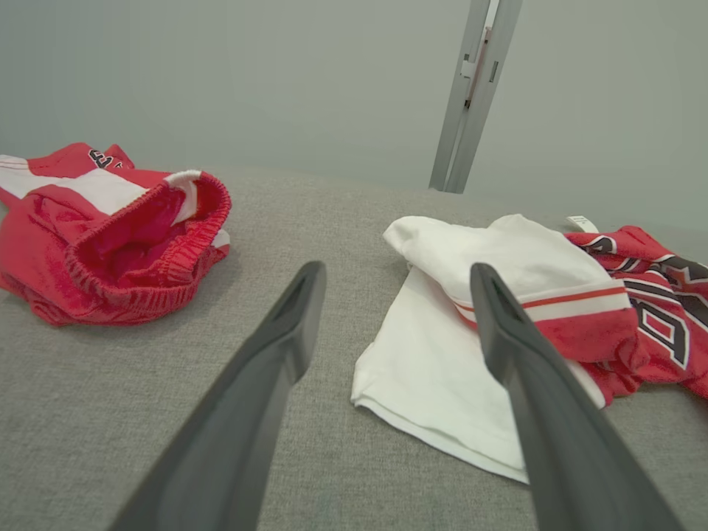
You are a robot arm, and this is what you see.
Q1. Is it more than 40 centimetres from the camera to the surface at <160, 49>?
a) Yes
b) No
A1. a) Yes

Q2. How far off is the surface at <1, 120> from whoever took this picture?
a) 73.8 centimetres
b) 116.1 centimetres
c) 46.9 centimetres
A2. a) 73.8 centimetres

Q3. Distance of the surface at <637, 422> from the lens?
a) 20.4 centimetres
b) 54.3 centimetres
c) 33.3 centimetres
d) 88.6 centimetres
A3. a) 20.4 centimetres

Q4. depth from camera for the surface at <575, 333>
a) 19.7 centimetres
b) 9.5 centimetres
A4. a) 19.7 centimetres

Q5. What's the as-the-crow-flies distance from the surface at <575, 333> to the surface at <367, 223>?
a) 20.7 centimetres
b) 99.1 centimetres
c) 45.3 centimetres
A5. a) 20.7 centimetres

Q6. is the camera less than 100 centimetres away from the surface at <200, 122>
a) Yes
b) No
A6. a) Yes

